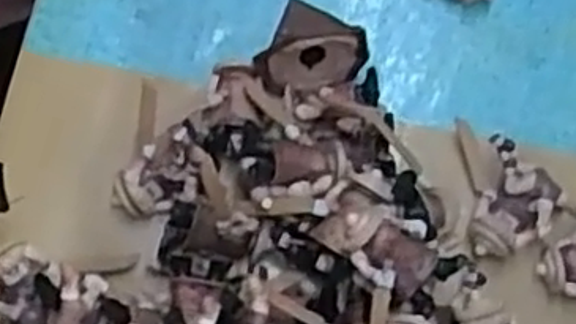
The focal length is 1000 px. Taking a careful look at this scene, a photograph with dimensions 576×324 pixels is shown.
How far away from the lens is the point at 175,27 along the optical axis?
0.621 m

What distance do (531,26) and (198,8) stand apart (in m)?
0.209

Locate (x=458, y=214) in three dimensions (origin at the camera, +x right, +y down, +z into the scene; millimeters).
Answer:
(101, 31, 591)

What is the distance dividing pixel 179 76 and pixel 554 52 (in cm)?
23.3

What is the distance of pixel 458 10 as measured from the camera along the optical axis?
2.072 feet

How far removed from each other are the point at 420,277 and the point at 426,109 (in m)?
0.141

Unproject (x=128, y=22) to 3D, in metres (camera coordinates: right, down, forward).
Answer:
(-0.099, -0.087, 0.624)

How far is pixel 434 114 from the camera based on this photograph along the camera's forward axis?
608 mm

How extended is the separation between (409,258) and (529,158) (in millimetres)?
125

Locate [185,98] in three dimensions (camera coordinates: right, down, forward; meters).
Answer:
(-0.061, -0.038, 0.597)

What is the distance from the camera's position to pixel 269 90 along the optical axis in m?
0.590

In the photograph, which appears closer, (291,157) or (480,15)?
(291,157)

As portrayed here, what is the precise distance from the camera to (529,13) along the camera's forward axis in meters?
0.626

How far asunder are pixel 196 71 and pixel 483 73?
0.580 feet

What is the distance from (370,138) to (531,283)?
12.3cm

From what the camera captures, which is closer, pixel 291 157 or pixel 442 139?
pixel 291 157

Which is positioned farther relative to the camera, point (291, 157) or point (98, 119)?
point (98, 119)

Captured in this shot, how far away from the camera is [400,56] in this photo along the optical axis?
0.618 metres

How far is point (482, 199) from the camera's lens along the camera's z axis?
1.910 feet

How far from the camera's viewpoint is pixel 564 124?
0.604m

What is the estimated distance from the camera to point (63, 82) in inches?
23.88
